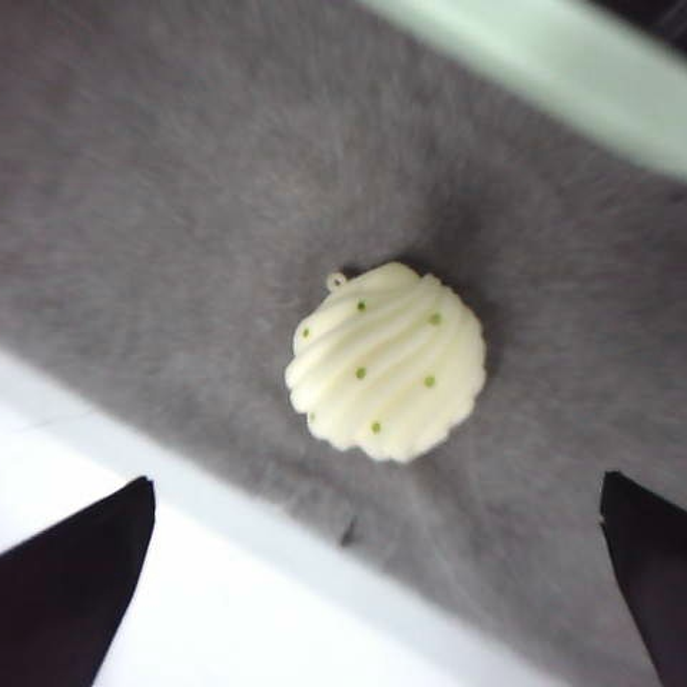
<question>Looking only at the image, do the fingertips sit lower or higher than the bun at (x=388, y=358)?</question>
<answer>Lower.</answer>
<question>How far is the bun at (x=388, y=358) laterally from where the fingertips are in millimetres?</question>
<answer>Right: 2 mm.</answer>
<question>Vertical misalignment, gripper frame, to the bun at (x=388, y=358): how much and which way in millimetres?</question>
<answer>Up: 6 mm.</answer>
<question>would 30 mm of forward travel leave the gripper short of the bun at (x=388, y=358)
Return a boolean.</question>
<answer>True</answer>
